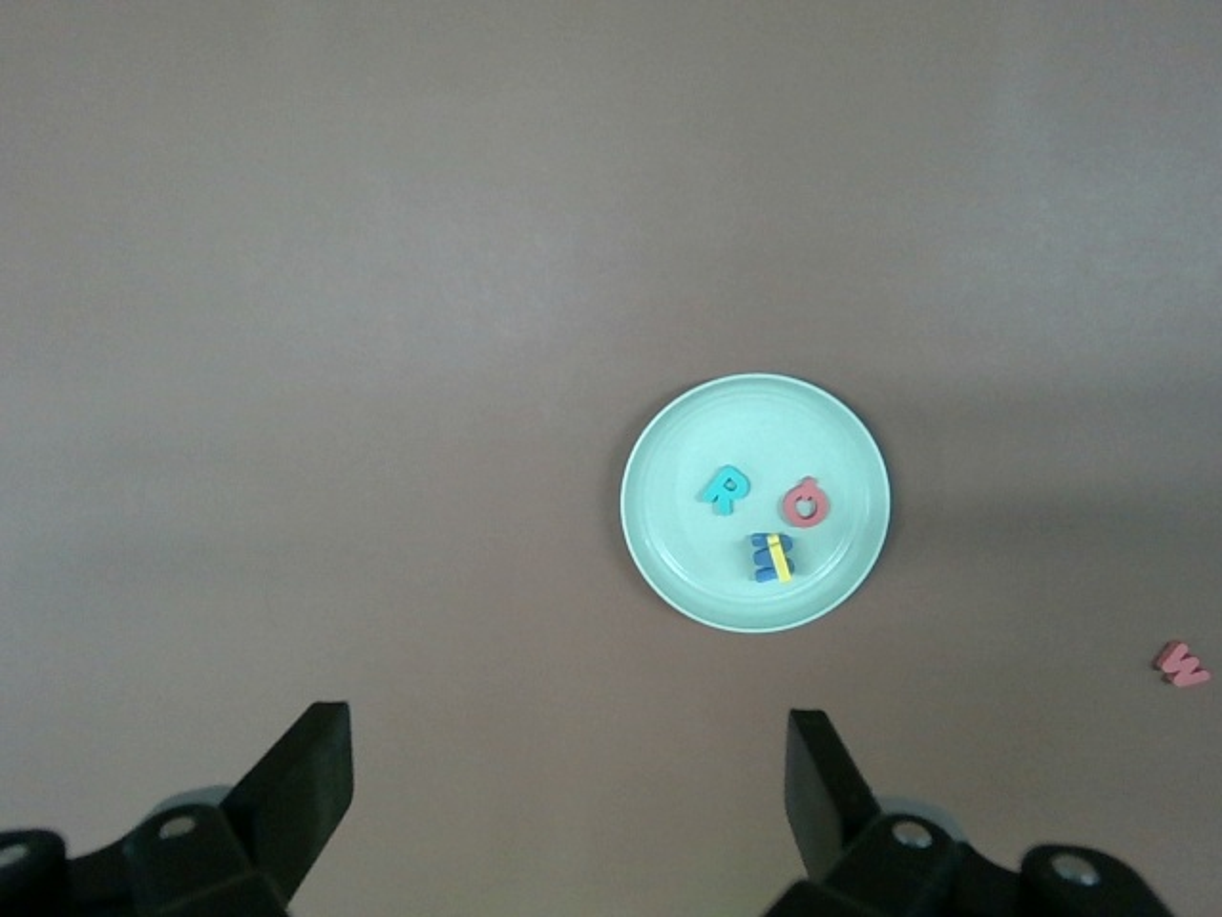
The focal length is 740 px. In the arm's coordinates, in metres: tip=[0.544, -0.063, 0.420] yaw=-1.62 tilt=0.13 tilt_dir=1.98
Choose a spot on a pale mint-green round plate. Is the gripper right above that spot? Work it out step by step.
Pale mint-green round plate: pixel (778, 428)
Going straight down, the gripper lands at: (665, 469)
Offset right in the image ~ 0.087 m
Offset up in the image ~ 0.031 m
Image right, in the arm's axes = (cos(yaw), sin(yaw)) = (cos(-1.62), sin(-1.62)) = (-0.049, -0.999)
Image up, in the arm's axes = (-sin(yaw), cos(yaw)) = (0.999, -0.049)
Move = offset right * image right + offset up * image up = 0.087 * (-0.049, -0.999) + 0.031 * (0.999, -0.049) = (0.027, -0.088) m
New position = tip + move = (0.544, -0.063) + (0.027, -0.088) = (0.571, -0.151) m
Distance to move = sqrt(0.027**2 + (-0.088)**2) = 0.092 m
Lined up (within 0.02 m)? 0.092 >= 0.02, so no
